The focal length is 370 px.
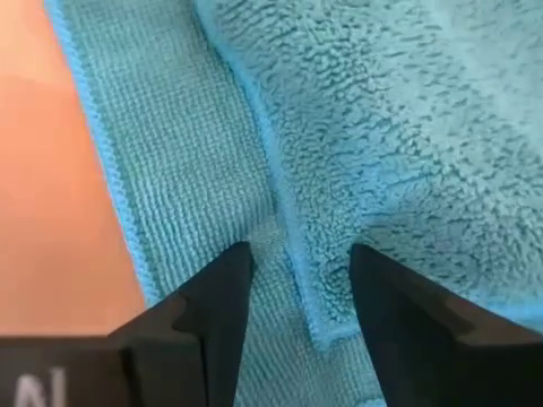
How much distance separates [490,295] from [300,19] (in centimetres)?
10.8

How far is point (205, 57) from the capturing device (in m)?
0.114

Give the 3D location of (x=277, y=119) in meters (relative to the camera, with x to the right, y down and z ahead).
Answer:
(0.002, -0.027, 0.115)

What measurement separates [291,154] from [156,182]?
1.63 inches

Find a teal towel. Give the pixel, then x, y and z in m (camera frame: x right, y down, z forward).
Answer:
[395,147], at (0.039, -0.018, 0.115)

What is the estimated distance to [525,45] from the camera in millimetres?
130

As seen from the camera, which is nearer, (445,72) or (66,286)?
(66,286)

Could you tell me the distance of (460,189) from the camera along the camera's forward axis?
0.117m

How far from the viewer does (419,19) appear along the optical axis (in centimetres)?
12.1

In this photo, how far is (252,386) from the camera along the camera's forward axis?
0.107m

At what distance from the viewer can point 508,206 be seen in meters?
0.119

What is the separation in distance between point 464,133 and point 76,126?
12.1cm

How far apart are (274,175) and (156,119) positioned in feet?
0.128

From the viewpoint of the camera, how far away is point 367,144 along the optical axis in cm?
11.6

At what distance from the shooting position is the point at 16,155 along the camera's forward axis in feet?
0.328

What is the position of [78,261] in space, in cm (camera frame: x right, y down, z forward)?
(-5.4, 1.6, 10.2)

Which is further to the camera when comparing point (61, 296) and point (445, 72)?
point (445, 72)
